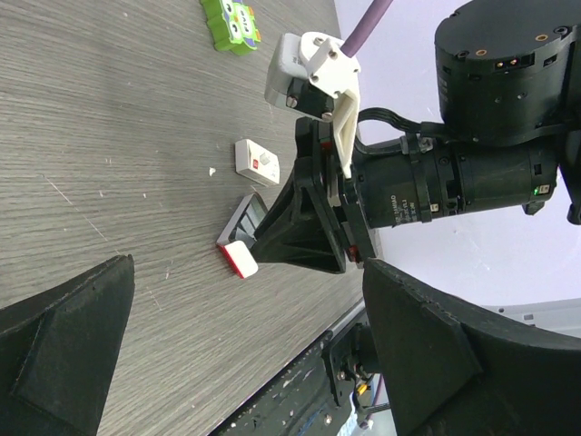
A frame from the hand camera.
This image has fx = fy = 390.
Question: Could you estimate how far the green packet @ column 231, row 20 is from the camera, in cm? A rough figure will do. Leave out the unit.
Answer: 36

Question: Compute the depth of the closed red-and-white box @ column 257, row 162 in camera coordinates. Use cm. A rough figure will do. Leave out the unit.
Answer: 36

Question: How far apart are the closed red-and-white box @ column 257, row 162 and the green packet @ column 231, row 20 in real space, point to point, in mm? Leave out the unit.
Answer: 135

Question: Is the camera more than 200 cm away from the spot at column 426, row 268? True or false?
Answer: False.

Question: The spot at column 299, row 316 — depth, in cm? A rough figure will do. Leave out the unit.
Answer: 42

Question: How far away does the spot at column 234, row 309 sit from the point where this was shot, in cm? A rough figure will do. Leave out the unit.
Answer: 32

